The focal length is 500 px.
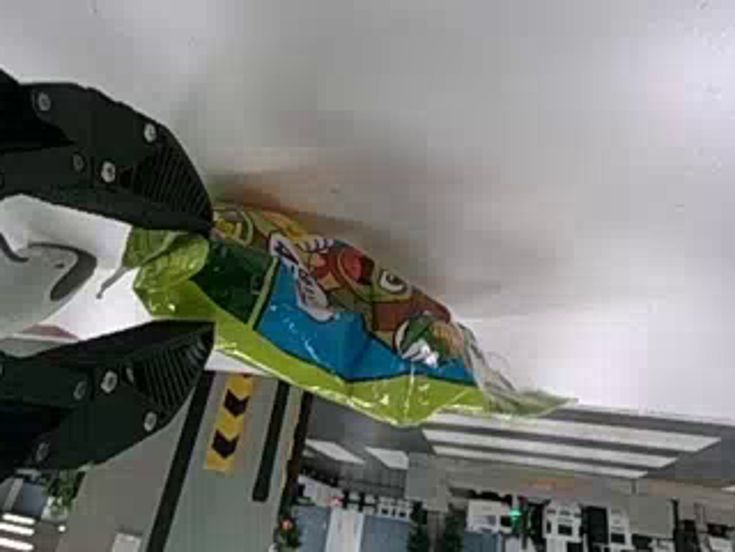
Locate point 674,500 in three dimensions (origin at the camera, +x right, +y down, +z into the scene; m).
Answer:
(3.428, 2.506, 5.518)

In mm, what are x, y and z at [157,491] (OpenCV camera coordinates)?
(-942, 964, 2234)

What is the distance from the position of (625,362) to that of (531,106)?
30.5cm

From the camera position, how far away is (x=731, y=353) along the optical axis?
0.38 meters

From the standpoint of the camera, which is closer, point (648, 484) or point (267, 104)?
point (267, 104)

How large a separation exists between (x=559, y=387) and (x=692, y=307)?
0.21 meters

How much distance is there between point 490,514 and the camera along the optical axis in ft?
27.42

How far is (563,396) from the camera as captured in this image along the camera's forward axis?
1.742 ft

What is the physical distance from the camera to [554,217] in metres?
0.27

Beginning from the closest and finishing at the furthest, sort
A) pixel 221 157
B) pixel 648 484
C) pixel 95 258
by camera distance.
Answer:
pixel 221 157 < pixel 95 258 < pixel 648 484

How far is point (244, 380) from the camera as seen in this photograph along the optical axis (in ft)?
7.95

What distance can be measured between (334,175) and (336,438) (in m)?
6.37

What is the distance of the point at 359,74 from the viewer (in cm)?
20.6

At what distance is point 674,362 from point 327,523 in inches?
587.58

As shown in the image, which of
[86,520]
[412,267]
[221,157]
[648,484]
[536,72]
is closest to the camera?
[536,72]

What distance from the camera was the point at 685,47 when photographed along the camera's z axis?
17.0cm

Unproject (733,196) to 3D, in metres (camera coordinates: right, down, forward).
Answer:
(0.170, -0.037, 0.229)

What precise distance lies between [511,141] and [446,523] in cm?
1462.9

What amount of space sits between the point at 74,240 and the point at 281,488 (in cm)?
277.2

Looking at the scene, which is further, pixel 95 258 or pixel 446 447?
pixel 446 447

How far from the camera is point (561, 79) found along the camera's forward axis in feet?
0.62

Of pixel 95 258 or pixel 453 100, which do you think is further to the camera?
pixel 95 258

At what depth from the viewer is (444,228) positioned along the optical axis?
0.29 m
